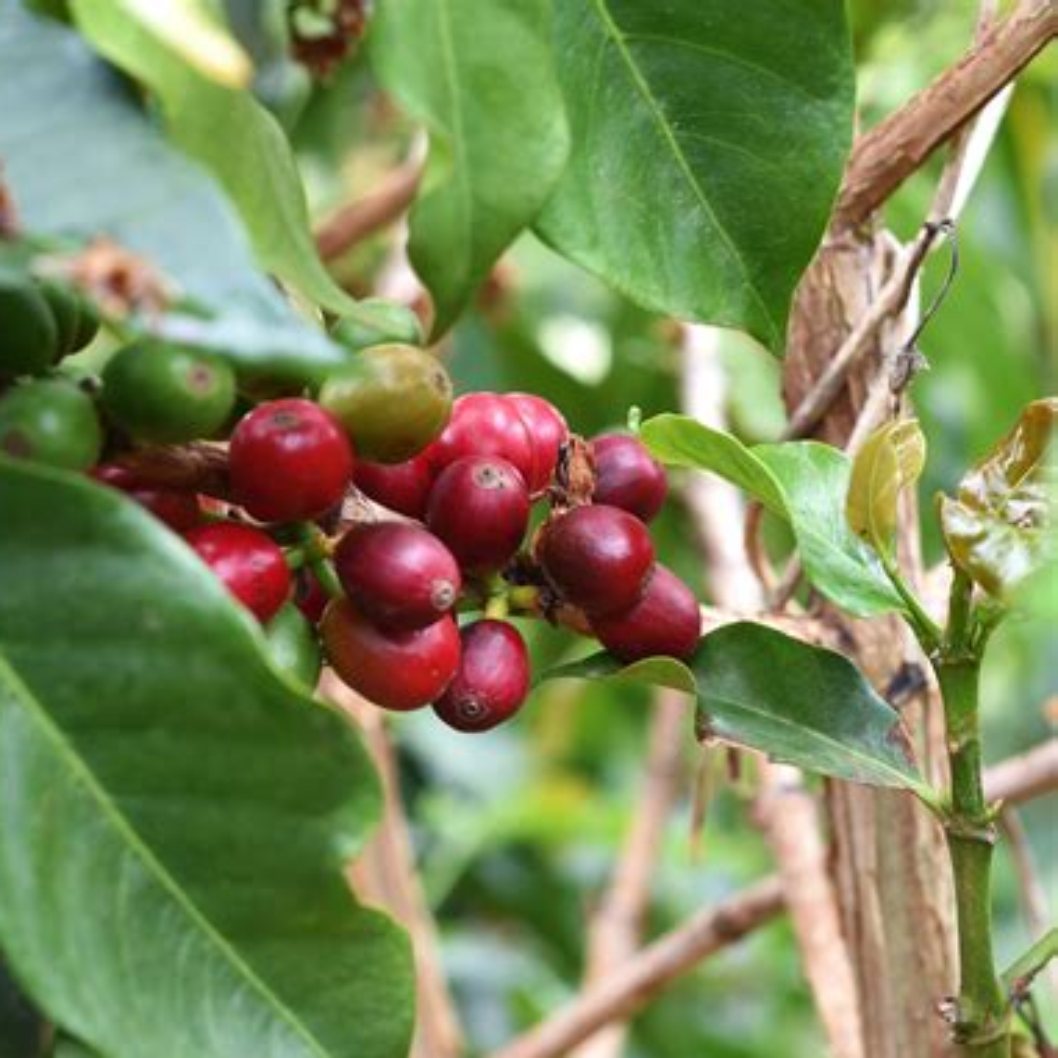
How long is the cluster of coffee cherries please? A rough figure will do. Answer in a sentence.
I'd put the cluster of coffee cherries at 3in.
Give an estimate of the distance between the tree trunk at pixel (876, 817) and the overlapping leaf at pixel (131, 778). A rough figure will do. Tell me briefly.
~6in
What distance is there between the thin twig at pixel (781, 781) and the cluster of coffee cherries at pixel (431, 531)? A rough figure will do. Tell me briefly.
Close to 9in.
